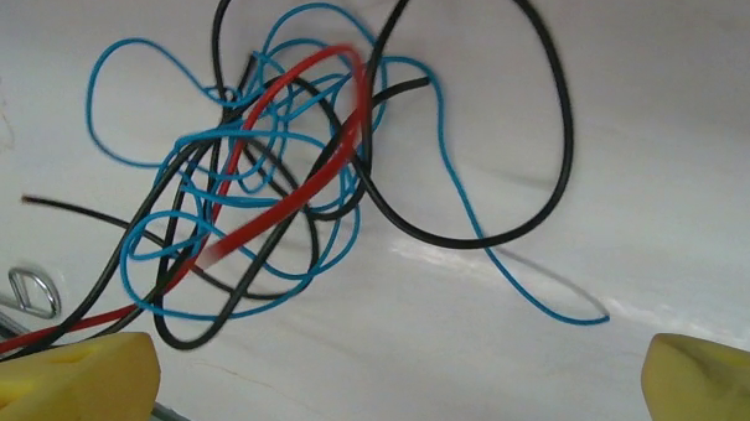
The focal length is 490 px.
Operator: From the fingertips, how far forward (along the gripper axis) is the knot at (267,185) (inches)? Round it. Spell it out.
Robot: Five inches
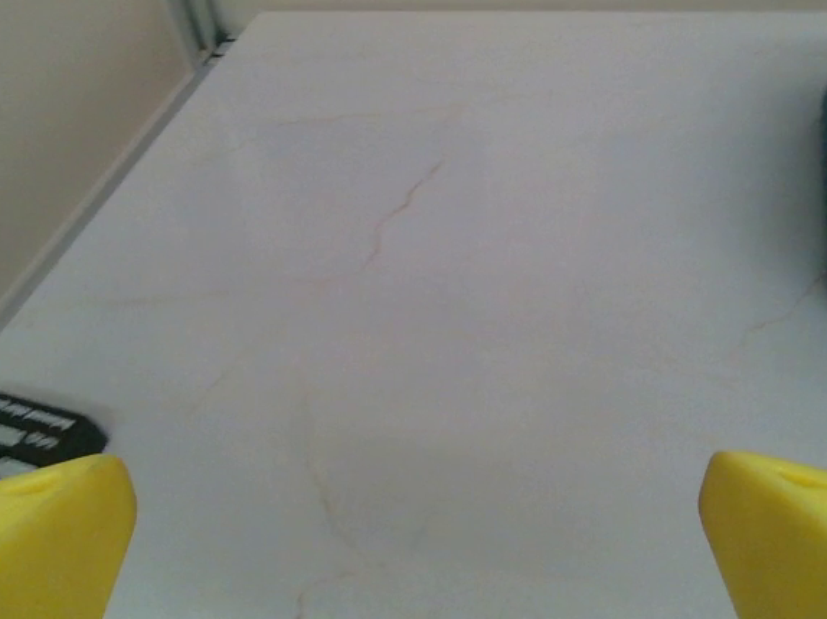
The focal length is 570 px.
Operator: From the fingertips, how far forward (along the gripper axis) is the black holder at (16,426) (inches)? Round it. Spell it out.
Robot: Four inches
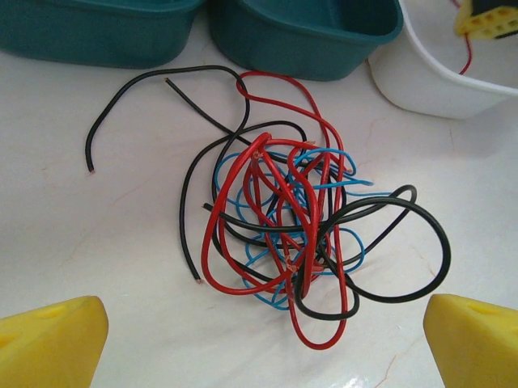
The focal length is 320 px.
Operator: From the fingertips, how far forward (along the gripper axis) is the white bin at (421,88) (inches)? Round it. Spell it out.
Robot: Nine inches
